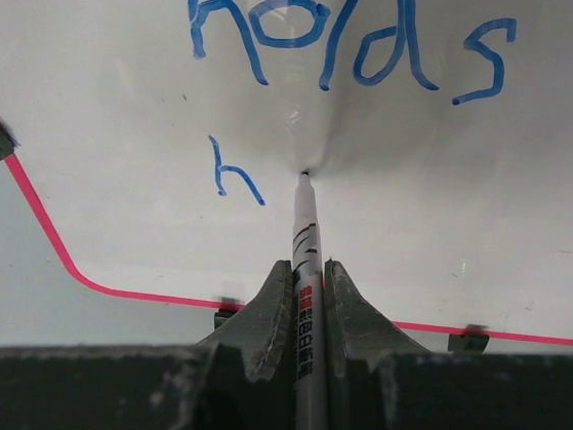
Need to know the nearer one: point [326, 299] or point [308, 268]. point [326, 299]
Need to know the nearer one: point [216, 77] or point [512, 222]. point [216, 77]
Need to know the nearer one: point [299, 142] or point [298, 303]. point [298, 303]
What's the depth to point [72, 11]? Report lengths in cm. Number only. 14.8
